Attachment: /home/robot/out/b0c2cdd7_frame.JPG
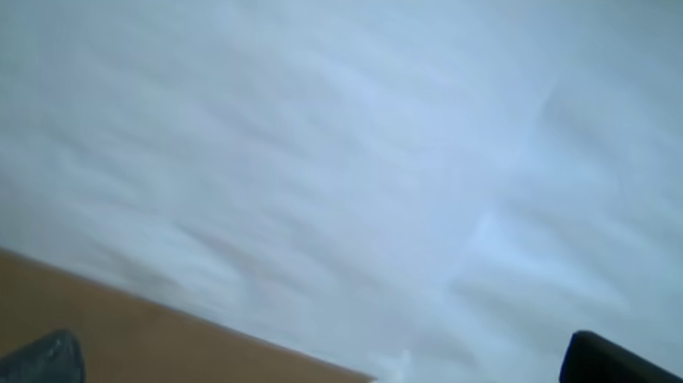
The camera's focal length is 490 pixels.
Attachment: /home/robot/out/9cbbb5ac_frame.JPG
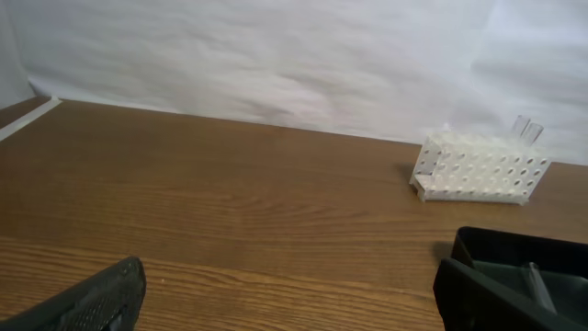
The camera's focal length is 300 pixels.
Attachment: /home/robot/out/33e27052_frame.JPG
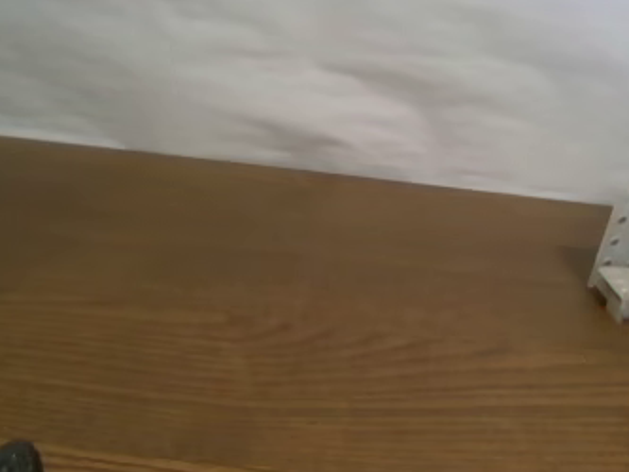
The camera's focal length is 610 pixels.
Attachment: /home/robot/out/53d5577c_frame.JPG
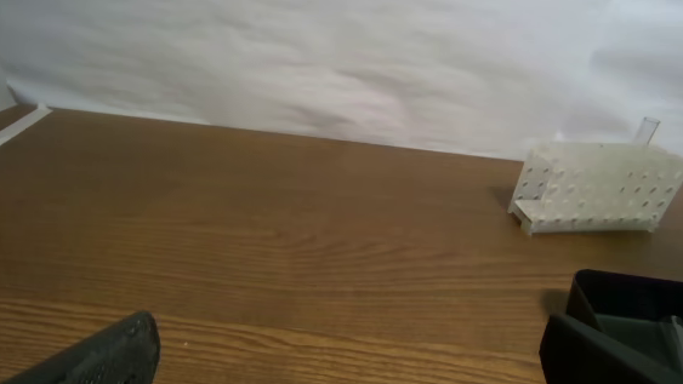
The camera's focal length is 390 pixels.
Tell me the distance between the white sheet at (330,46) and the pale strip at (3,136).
My estimate is 476 millimeters.

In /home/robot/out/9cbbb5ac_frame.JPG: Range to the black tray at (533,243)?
About 333 millimeters from the camera.

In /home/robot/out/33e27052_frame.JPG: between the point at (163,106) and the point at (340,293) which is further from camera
The point at (163,106), I'd say.

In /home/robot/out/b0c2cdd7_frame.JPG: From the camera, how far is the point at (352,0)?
About 569 millimeters.

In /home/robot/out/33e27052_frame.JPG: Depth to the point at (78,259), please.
465 millimeters from the camera.

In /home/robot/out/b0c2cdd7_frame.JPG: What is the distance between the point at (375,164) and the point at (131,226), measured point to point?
Roughly 315 millimeters in a straight line.

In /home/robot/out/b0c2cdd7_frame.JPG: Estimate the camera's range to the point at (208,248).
It's roughly 622 millimeters from the lens.

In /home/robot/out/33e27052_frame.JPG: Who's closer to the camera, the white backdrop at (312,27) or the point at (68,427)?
Closer: the point at (68,427)

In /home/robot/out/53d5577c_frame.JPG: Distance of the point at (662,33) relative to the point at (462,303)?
The distance is about 490 millimeters.

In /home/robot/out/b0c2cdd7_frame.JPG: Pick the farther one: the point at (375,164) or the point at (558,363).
Probably the point at (558,363).

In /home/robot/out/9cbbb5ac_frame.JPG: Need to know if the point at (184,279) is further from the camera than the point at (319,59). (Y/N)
N

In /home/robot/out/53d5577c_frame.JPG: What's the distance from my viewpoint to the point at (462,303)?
The point at (462,303) sits about 350 millimeters away.

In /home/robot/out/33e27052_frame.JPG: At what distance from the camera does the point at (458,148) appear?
Approximately 618 millimeters.

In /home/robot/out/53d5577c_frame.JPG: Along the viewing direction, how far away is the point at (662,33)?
About 527 millimeters.

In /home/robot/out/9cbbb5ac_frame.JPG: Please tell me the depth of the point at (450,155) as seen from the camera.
429 millimeters or so.

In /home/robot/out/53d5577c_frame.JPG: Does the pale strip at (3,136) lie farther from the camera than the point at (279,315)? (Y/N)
Y

